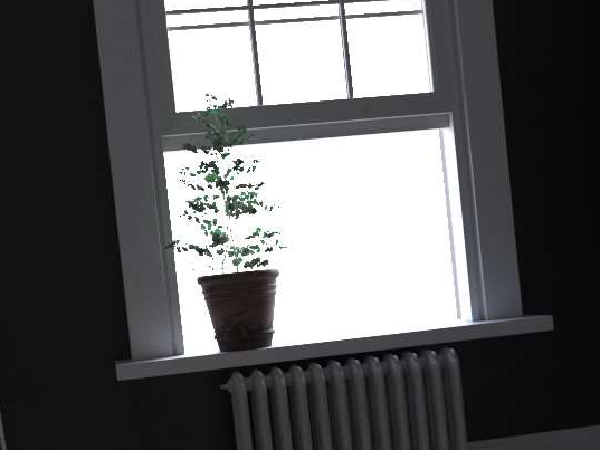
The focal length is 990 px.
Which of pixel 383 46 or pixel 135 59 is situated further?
pixel 383 46

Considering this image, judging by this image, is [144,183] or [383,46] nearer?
[144,183]

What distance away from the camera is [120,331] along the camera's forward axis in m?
4.48

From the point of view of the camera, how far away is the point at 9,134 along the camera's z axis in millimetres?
4442

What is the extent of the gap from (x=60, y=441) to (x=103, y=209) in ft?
3.53

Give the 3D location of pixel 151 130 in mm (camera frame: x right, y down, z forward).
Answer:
(-670, -425, 4477)

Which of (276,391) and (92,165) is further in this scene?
(92,165)

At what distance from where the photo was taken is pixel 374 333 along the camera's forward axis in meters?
4.56

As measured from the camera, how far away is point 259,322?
14.2ft

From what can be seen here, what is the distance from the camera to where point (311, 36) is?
15.3 feet

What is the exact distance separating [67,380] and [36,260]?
56cm

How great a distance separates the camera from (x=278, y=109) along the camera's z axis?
15.0 ft

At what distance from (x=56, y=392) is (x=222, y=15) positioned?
1.88 meters

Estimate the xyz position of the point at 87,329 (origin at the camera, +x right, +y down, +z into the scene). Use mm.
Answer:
(-967, 477, 4449)

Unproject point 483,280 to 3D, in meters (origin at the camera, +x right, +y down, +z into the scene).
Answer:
(0.86, 0.26, 4.69)

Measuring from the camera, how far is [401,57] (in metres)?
4.74

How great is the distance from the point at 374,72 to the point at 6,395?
2.25 m

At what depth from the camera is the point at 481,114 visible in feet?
15.5

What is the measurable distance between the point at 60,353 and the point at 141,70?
4.33 feet

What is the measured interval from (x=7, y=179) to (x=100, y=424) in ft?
3.90

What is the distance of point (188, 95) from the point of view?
14.9ft
